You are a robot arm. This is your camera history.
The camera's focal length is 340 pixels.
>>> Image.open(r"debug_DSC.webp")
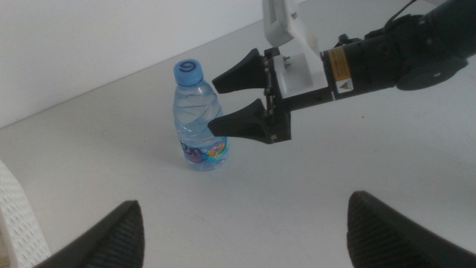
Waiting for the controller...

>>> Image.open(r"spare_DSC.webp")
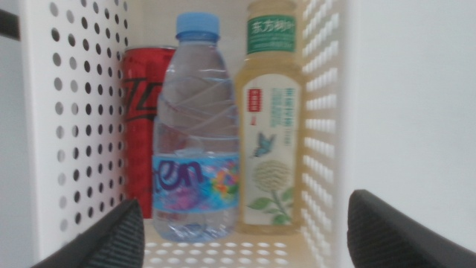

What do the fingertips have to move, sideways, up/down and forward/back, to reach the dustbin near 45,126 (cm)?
11.9 cm left, then 0.3 cm up, then 9.1 cm forward
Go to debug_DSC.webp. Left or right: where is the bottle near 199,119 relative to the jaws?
Left
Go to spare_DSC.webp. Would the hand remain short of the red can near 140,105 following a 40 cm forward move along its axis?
No
